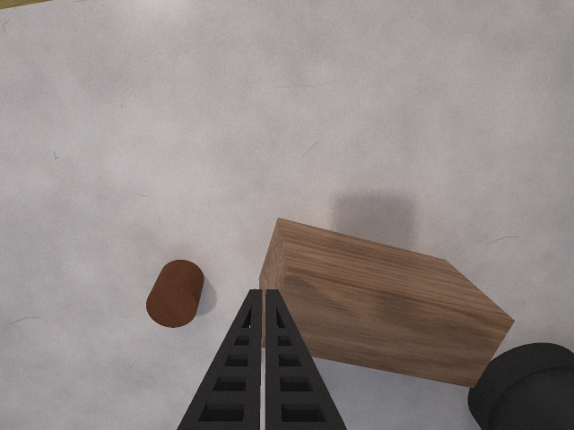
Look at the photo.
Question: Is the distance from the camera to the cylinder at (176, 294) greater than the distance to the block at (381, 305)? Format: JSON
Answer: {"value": true}

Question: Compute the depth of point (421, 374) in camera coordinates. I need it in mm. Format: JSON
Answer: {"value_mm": 179}

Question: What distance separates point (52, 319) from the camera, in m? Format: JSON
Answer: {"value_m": 0.220}

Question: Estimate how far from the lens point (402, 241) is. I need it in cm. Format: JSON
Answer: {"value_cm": 22.5}

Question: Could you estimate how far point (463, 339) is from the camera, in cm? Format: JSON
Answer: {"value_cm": 17.4}

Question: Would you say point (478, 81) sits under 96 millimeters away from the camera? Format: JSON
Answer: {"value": false}

